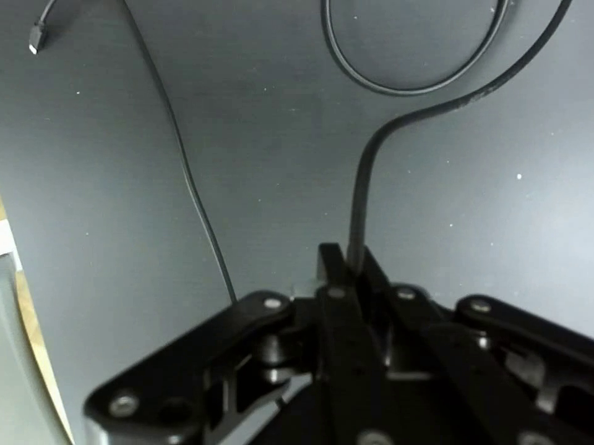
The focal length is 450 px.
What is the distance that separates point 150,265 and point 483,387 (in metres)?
0.398

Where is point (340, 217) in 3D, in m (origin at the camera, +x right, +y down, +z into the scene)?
(0.037, -0.004, 0.391)

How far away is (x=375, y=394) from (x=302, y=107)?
0.322 m

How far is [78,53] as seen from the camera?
408mm

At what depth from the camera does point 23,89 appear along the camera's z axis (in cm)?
42.9

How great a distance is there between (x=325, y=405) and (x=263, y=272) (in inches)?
13.08

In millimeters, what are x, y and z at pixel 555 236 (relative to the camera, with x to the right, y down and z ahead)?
(195, 11, 360)

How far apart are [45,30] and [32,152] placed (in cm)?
11.8

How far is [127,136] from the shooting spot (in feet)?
1.365

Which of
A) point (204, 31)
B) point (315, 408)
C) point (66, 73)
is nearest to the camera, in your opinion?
point (315, 408)

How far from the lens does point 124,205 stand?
43.3 centimetres

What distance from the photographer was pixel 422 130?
36.3cm

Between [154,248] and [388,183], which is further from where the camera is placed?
[154,248]

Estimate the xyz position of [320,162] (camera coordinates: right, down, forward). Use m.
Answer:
(0.019, -0.051, 0.384)

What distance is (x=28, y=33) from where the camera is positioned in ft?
1.358

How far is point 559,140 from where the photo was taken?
1.135ft

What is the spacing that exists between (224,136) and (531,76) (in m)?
0.240

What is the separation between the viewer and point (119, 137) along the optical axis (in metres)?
0.418

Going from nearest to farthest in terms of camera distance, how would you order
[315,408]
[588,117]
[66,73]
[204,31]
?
[315,408] → [588,117] → [204,31] → [66,73]

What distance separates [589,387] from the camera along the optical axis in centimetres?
10.3

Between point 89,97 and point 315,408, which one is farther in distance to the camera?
point 89,97

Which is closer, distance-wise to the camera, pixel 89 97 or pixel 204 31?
pixel 204 31

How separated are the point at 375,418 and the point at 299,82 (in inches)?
13.12
